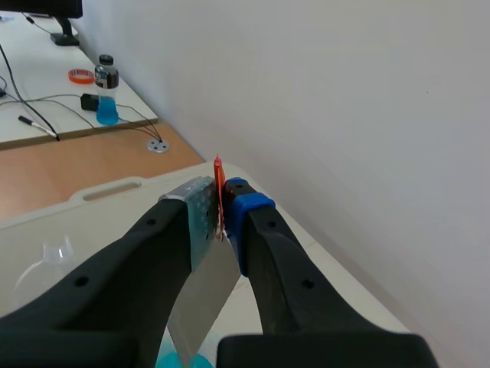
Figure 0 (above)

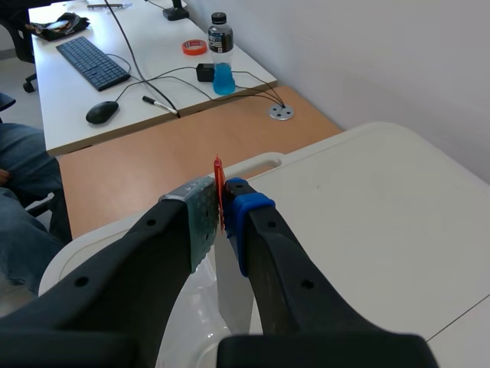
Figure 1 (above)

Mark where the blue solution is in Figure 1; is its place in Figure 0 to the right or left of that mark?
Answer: left
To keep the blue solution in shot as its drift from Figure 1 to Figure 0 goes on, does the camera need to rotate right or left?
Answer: left
